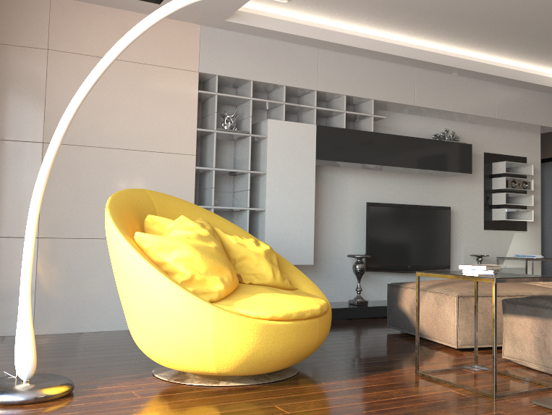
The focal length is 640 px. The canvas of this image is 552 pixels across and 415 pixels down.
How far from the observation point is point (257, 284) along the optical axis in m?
3.67

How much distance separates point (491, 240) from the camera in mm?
7251

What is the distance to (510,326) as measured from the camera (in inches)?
146

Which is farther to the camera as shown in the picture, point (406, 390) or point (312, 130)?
point (312, 130)

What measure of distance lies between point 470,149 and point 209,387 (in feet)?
14.8

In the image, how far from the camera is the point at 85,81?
292 cm

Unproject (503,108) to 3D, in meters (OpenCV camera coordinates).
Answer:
(2.53, -1.11, 6.89)

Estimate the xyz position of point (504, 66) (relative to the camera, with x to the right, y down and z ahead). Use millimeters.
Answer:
(2515, -1553, 6786)

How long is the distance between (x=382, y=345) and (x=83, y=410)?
89.5 inches

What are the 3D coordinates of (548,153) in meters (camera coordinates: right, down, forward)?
(4.33, -0.85, 9.77)

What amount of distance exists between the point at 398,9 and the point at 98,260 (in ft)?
10.4

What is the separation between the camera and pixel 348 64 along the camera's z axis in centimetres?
601

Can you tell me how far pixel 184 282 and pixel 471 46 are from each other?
4415 mm

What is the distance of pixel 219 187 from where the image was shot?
5792 mm

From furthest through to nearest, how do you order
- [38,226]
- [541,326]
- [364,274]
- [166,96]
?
[364,274]
[166,96]
[38,226]
[541,326]

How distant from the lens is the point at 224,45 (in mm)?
5468

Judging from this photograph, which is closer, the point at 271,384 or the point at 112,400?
the point at 112,400

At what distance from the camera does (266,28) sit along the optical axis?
5407 millimetres

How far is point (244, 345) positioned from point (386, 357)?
137 cm

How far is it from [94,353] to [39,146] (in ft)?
5.47

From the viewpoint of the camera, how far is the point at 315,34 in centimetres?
561

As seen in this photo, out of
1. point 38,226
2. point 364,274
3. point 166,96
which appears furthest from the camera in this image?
point 364,274

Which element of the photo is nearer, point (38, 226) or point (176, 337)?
point (176, 337)
